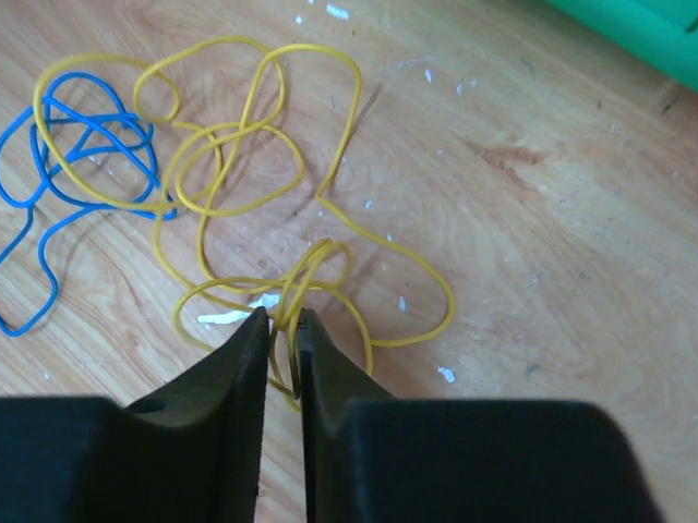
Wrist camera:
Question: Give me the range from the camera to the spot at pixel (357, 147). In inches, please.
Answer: Approximately 6.2 inches.

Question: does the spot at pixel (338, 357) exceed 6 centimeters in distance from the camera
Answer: Yes.

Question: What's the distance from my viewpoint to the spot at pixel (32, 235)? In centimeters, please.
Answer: 17.3 centimeters or so.

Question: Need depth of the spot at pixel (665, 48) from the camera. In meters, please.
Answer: Maybe 0.117 meters.

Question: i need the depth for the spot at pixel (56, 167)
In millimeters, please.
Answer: Somewhere near 170 millimeters.

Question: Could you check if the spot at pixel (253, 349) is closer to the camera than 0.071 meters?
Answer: No.

